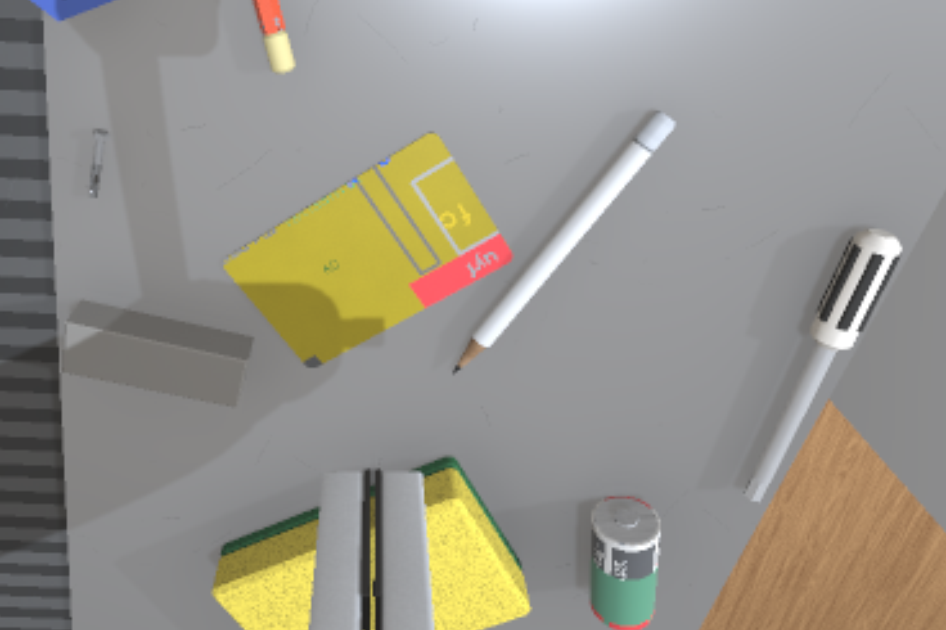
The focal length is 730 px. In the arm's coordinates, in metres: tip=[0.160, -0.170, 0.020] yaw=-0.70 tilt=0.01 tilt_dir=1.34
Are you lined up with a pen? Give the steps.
Pen: at (569, 232)
Spot straight below the gripper: (375, 253)
Error right in the picture ≈ 0.063 m
Error up in the picture ≈ 0.010 m
Picture right, in the arm's axes = (cos(yaw), sin(yaw)) = (cos(-0.70), sin(-0.70)) = (0.765, -0.644)
Picture up, in the arm's axes = (-sin(yaw), cos(yaw)) = (0.644, 0.765)
Move = error right × picture right + error up × picture up = 0.063 × (0.765, -0.644) + 0.010 × (0.644, 0.765) = (0.055, -0.033) m
Target = tip + move = (0.160, -0.170) + (0.055, -0.033) = (0.215, -0.203) m
Length of the move = √(0.055² + (-0.033)²) = 0.064 m
Lined up (within 0.02 m)? 0.064 ≥ 0.02, so no
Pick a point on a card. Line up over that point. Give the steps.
Card: at (371, 253)
Spot straight below the gripper: (375, 253)
Error right in the picture ≈ -0.001 m
Error up in the picture ≈ 0.000 m
Picture right, in the arm's axes = (cos(yaw), sin(yaw)) = (cos(-0.70), sin(-0.70)) = (0.765, -0.644)
Picture up, in the arm's axes = (-sin(yaw), cos(yaw)) = (0.644, 0.765)
Move = error right × picture right + error up × picture up = -0.001 × (0.765, -0.644) + 0.000 × (0.644, 0.765) = (-0.001, 0.001) m
Target = tip + move = (0.160, -0.170) + (-0.001, 0.001) = (0.159, -0.169) m
Length of the move = √((-0.001)² + 0.001²) = 0.001 m
Already lined up (within 0.02 m)? 0.001 < 0.02, so yes
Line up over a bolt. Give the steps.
Bolt: at (96, 160)
Spot straight below the gripper: (375, 253)
Error right in the picture ≈ -0.088 m
Error up in the picture ≈ 0.034 m
Picture right, in the arm's axes = (cos(yaw), sin(yaw)) = (cos(-0.70), sin(-0.70)) = (0.765, -0.644)
Picture up, in the arm's axes = (-sin(yaw), cos(yaw)) = (0.644, 0.765)
Move = error right × picture right + error up × picture up = -0.088 × (0.765, -0.644) + 0.034 × (0.644, 0.765) = (-0.045, 0.083) m
Target = tip + move = (0.160, -0.170) + (-0.045, 0.083) = (0.115, -0.087) m
Length of the move = √((-0.045)² + 0.083²) = 0.094 m
Already lined up (within 0.02 m)? 0.094 ≥ 0.02, so no
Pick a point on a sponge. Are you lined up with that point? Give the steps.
Sponge: at (458, 572)
Spot straight below the gripper: (375, 253)
Error right in the picture ≈ 0.030 m
Error up in the picture ≈ -0.127 m
Picture right, in the arm's axes = (cos(yaw), sin(yaw)) = (cos(-0.70), sin(-0.70)) = (0.765, -0.644)
Picture up, in the arm's axes = (-sin(yaw), cos(yaw)) = (0.644, 0.765)
Move = error right × picture right + error up × picture up = 0.030 × (0.765, -0.644) + (-0.127) × (0.644, 0.765) = (-0.059, -0.116) m
Target = tip + move = (0.160, -0.170) + (-0.059, -0.116) = (0.101, -0.286) m
Length of the move = √((-0.059)² + (-0.116)²) = 0.130 m
Lined up (within 0.02 m)? 0.130 ≥ 0.02, so no
